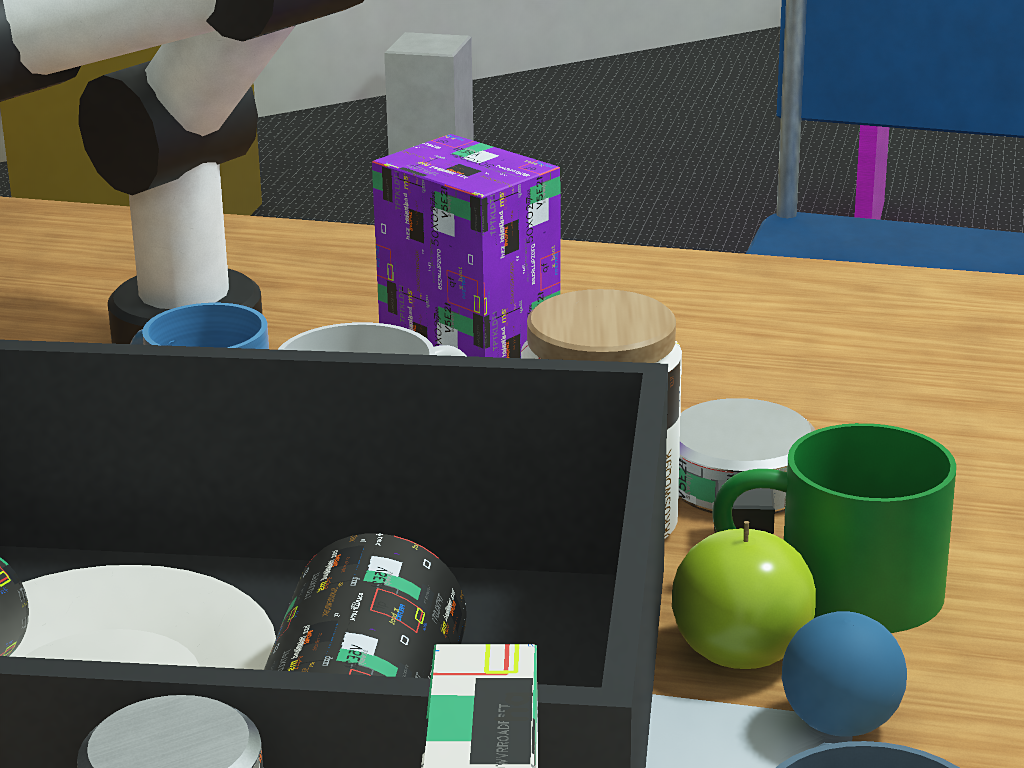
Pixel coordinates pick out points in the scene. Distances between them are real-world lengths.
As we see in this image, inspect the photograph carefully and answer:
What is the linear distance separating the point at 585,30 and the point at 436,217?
4.01 m

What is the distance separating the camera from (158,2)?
3.828 feet

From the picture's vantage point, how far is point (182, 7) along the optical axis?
1168 millimetres

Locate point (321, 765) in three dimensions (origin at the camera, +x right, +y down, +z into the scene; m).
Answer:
(-0.073, 0.147, 0.797)

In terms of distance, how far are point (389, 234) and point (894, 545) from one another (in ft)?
1.17

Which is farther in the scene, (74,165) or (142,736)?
(74,165)

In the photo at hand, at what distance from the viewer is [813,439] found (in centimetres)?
106.4

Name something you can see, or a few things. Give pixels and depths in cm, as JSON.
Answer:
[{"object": "mug", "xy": [864, 535], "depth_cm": 100.9}]

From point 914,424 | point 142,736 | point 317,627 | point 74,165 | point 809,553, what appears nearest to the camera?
point 142,736

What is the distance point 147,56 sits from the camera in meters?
3.86

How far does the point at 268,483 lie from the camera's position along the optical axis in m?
1.08

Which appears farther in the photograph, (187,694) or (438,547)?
(438,547)

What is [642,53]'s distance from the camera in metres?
5.17

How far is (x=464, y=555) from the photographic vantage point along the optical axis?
3.562 ft

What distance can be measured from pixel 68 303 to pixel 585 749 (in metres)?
0.74

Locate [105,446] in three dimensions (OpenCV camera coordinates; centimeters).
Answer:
(-21.2, 3.3, 108.1)

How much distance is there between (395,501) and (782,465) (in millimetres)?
214

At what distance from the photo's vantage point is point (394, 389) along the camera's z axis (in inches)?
41.25
